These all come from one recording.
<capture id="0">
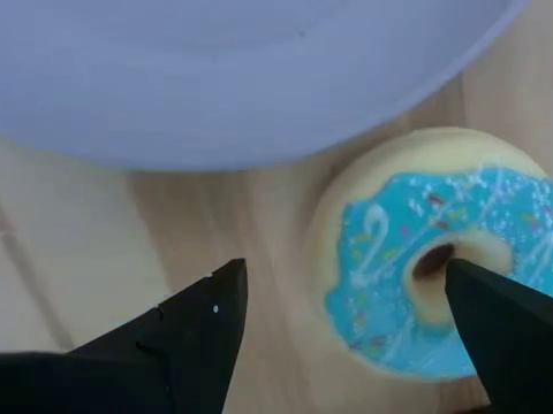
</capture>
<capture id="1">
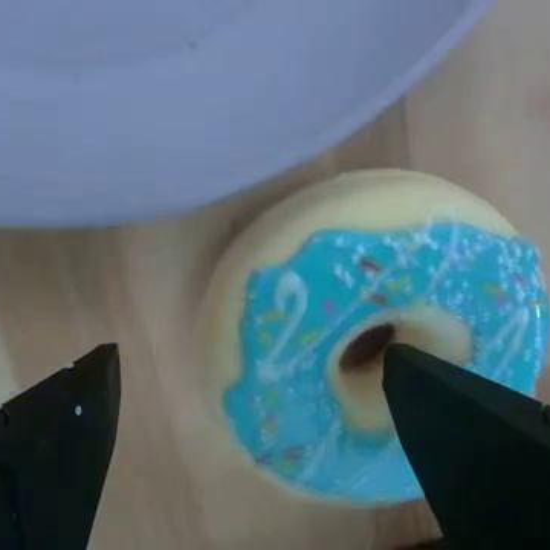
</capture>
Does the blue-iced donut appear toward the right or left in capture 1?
right

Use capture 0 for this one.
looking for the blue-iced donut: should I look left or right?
right

